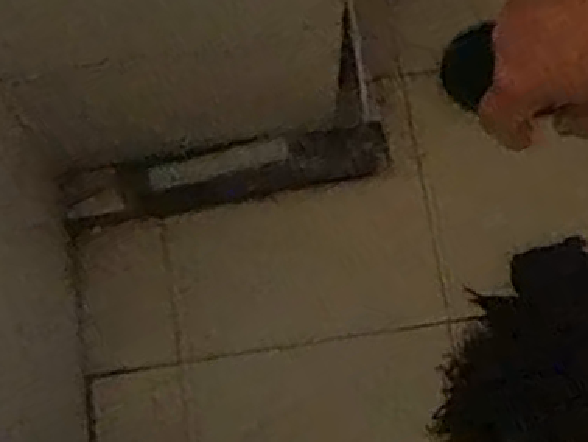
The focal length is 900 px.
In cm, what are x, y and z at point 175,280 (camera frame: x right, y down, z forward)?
(-13.6, 6.8, 102.9)

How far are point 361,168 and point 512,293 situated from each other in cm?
22.7

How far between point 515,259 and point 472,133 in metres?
0.159

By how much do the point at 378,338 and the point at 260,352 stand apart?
135mm

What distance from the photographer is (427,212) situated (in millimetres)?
1061

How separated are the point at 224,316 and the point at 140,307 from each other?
0.312 ft

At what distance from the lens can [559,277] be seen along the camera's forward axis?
3.389ft

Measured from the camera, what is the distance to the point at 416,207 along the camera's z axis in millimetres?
1064

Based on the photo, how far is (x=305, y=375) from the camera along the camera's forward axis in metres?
1.012

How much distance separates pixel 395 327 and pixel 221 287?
205mm

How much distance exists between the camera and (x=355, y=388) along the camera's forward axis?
3.297ft

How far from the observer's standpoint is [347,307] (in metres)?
1.037

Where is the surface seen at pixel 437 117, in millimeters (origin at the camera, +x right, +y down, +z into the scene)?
(172, -124, 1081)

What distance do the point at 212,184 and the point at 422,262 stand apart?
10.20 inches

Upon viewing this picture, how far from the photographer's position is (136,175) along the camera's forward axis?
1008 millimetres

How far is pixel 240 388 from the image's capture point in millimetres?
1006

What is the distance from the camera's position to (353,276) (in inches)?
41.26

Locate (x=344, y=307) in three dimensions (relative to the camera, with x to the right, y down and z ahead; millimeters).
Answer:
(58, 100, 1036)
